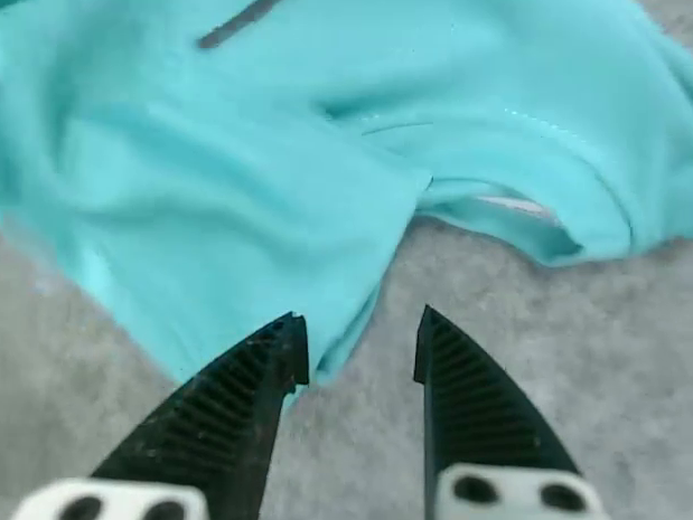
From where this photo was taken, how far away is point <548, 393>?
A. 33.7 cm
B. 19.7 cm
B. 19.7 cm
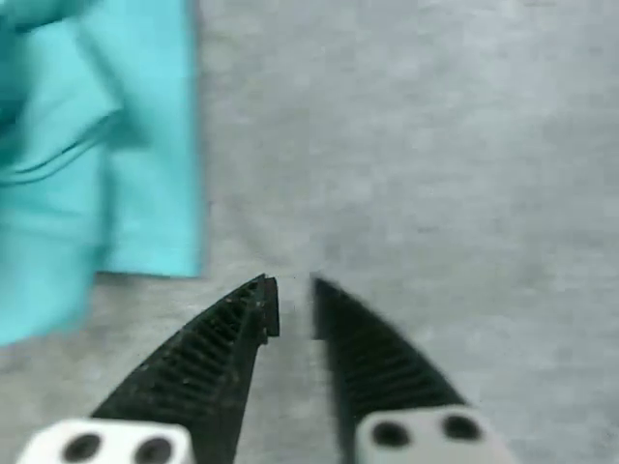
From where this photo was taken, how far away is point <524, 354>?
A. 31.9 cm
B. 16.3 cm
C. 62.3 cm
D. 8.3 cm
B. 16.3 cm
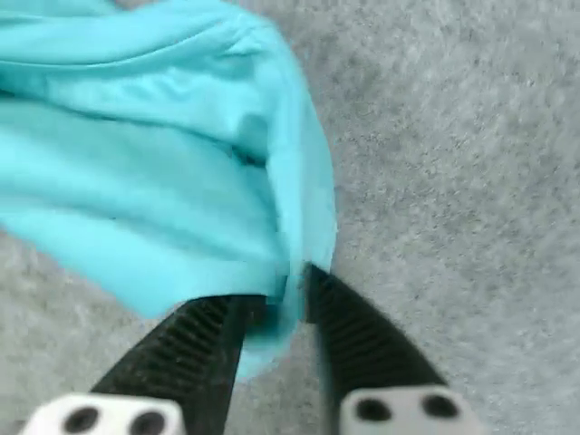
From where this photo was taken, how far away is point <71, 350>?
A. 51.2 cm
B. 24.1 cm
B. 24.1 cm
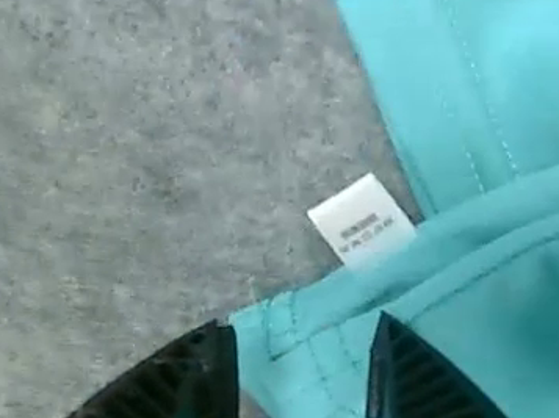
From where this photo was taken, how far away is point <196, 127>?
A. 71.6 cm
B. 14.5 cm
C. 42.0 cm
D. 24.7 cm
B. 14.5 cm
